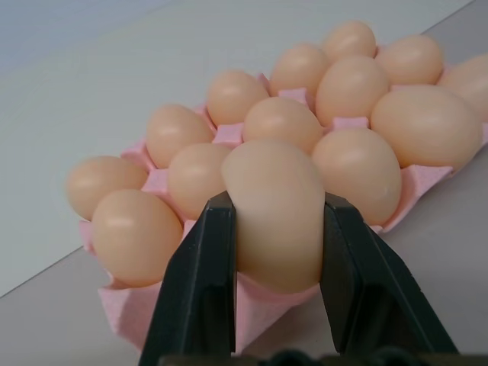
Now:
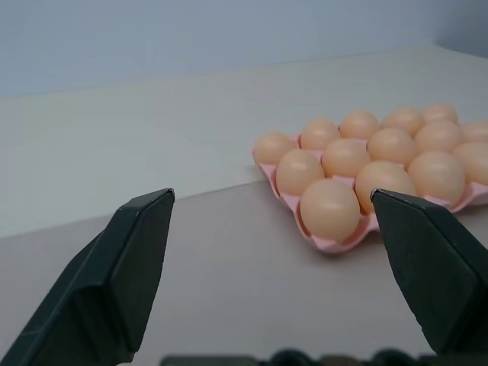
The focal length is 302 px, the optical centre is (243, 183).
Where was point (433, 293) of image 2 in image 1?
on the gripper
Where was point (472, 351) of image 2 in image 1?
on the gripper
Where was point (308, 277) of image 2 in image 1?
out of view
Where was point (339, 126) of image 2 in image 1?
[206, 107]
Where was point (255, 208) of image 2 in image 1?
[94, 292]
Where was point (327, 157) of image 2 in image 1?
[172, 185]
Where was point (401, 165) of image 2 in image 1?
[297, 161]
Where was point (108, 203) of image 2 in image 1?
out of view
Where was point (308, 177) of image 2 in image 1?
[139, 240]
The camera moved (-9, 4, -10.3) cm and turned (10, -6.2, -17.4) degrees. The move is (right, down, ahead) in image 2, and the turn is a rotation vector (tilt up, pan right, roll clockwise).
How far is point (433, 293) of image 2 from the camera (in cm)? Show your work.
In image 1: it moves with the camera, so can't triangulate
Depth by eye ≈ 7.1 cm
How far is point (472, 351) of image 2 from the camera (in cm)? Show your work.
In image 1: it moves with the camera, so can't triangulate
Depth by eye ≈ 6.1 cm
